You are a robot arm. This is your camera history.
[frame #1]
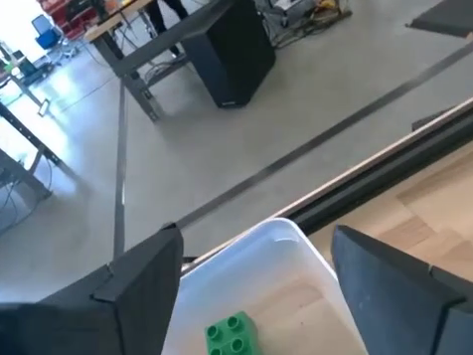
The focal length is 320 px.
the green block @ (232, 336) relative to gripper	Left 0.009 m, then down 0.116 m, then forward 0.071 m.
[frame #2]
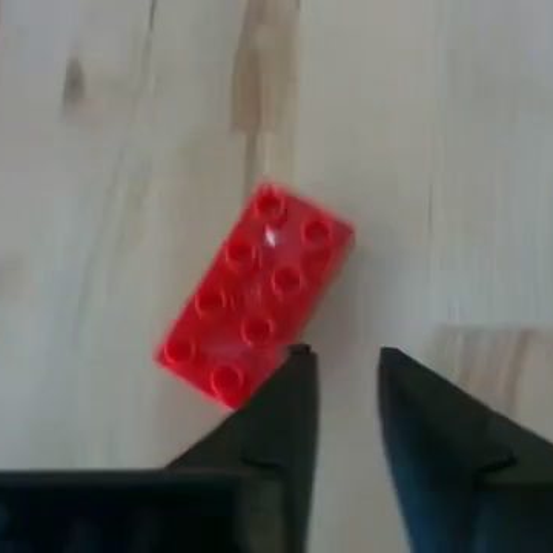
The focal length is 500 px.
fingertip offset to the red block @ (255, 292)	Left 0.024 m, then up 0.003 m, then forward 0.038 m.
